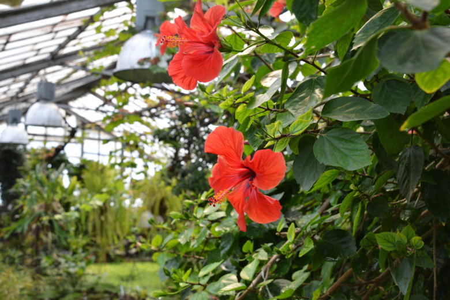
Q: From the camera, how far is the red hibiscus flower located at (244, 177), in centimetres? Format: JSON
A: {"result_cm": 77.2}
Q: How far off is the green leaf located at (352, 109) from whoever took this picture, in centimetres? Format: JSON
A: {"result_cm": 72.4}
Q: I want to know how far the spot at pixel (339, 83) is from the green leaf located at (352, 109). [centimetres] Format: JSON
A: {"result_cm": 13.3}
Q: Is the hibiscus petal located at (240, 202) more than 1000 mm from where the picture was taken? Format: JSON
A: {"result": false}
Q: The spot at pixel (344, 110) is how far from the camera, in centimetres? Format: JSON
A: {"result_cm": 72.9}
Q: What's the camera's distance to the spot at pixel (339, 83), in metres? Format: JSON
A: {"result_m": 0.599}
